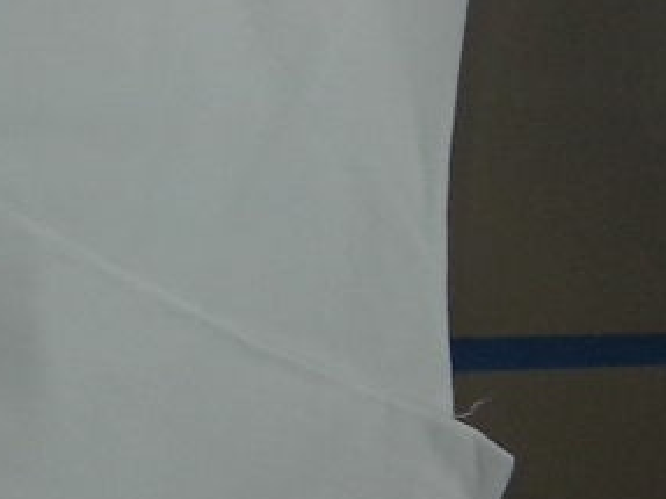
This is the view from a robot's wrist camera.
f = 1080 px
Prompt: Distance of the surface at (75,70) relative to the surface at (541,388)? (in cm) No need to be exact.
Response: 17cm

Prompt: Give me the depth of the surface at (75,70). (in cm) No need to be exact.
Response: 27cm

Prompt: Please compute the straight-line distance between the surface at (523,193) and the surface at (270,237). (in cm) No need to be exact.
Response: 10cm

